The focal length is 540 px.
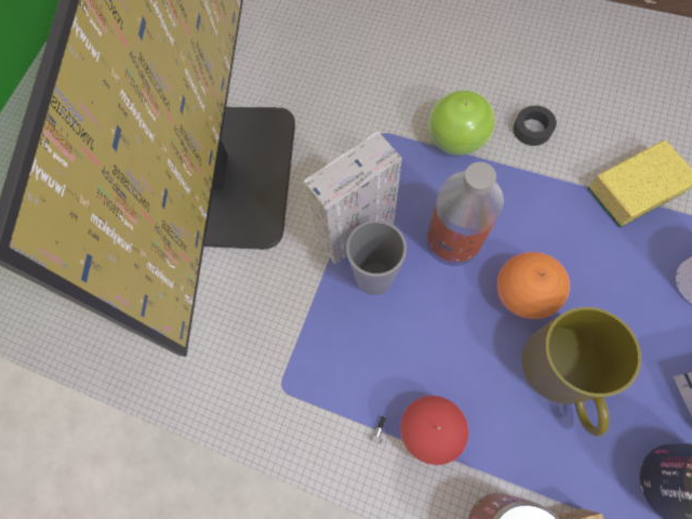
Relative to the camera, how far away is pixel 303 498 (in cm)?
144.2

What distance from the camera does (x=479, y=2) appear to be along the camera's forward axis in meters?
0.837

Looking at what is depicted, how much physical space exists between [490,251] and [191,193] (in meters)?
0.379

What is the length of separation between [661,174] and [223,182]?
557mm

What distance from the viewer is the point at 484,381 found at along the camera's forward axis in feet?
2.131

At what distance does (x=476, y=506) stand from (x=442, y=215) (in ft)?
1.031

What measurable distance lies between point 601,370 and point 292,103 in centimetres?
53.9

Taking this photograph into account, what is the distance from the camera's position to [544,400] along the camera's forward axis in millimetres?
640

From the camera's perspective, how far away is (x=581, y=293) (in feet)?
2.235

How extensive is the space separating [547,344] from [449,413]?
0.124 metres

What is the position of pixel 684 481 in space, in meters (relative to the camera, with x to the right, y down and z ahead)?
(0.313, 0.206, 0.524)

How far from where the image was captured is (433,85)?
791 millimetres

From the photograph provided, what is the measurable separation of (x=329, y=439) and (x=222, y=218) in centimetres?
31.8

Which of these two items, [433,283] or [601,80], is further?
[601,80]

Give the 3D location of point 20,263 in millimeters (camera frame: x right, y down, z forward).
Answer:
(-189, 2, 298)

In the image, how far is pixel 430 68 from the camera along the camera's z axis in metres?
0.801

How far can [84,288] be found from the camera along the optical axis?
0.369m

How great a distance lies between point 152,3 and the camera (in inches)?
18.11

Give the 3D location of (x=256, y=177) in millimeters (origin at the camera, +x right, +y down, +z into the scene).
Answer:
(-125, -114, 740)
